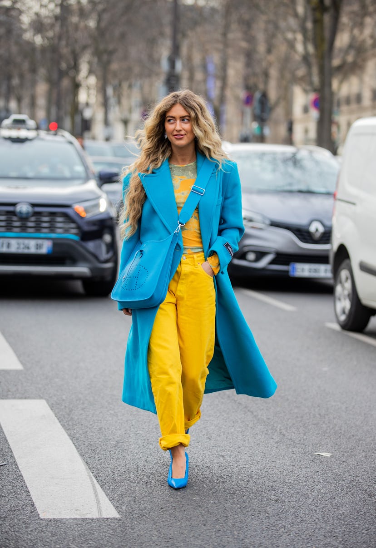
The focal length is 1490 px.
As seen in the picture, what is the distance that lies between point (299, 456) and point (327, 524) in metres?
1.48

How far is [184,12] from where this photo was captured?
227ft

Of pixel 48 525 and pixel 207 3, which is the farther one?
pixel 207 3

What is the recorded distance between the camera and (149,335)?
6421 mm

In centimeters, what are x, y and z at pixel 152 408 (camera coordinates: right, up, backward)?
(-16, -59, -656)

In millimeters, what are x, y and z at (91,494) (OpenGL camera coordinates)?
(-406, -927, -6275)

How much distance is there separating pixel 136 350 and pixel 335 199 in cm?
766

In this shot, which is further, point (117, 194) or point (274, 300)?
point (117, 194)

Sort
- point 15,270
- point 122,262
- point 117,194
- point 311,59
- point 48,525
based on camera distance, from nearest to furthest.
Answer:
1. point 48,525
2. point 122,262
3. point 15,270
4. point 117,194
5. point 311,59

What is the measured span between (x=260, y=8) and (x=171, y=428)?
42316 millimetres

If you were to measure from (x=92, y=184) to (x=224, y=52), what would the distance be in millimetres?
50432

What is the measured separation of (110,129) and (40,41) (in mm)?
8536

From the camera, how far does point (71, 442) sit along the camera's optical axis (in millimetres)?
7523

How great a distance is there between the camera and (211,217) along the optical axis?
658cm

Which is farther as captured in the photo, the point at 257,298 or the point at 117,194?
the point at 117,194

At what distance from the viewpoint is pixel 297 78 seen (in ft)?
237

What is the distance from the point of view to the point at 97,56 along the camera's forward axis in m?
70.9

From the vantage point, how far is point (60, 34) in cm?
5826

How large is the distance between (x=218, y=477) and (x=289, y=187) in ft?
38.8

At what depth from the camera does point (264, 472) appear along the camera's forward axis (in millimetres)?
6884

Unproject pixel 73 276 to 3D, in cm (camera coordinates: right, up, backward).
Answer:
(-116, -2, -1512)

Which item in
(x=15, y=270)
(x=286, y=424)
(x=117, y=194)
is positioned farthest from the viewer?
(x=117, y=194)

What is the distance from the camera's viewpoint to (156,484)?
653 cm
